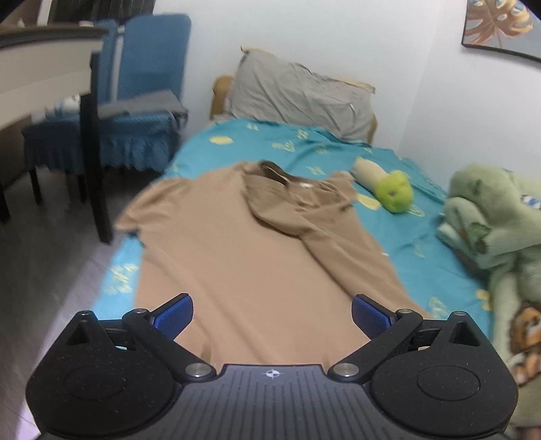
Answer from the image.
Q: Would you say pixel (304,168) sits under 350 mm away from the camera? Return JSON.
A: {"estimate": false}
Q: How far is pixel (290,224) located from pixel (267,36), in mm? Return JSON.
A: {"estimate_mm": 1126}
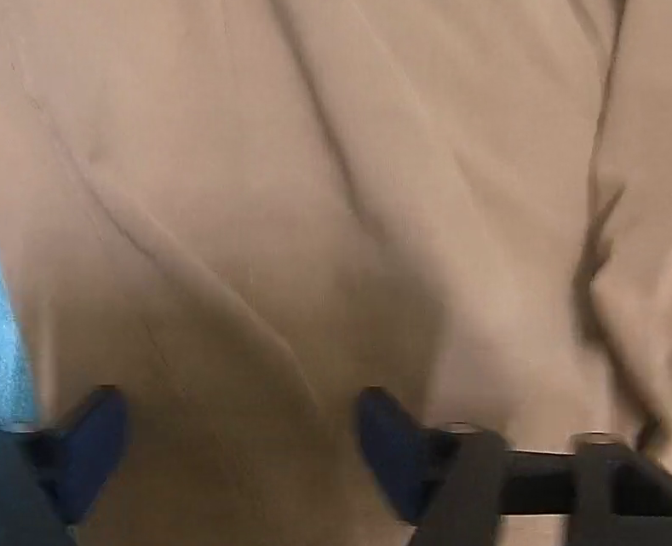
Q: Would you say pixel (136,361) sits under 200 mm away from the camera? Return JSON.
A: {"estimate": true}
Q: How far is pixel (197,341) located from pixel (573,475), in mm? Return JSON.
A: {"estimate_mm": 116}
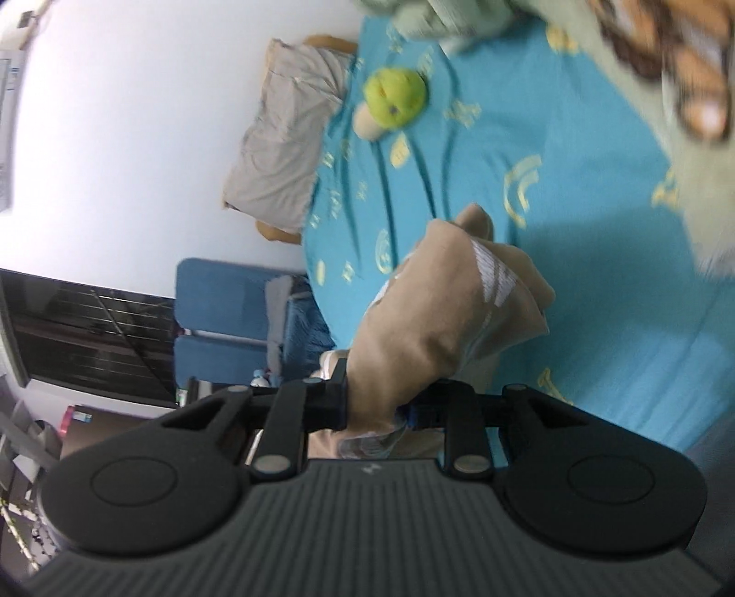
Q: Would you say pixel (235,237) sits under 800 mm away from the camera? Return JSON.
A: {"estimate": false}
Q: How far is pixel (307,30) located from pixel (319,388), in mm? Return JSON.
A: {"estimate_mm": 1426}
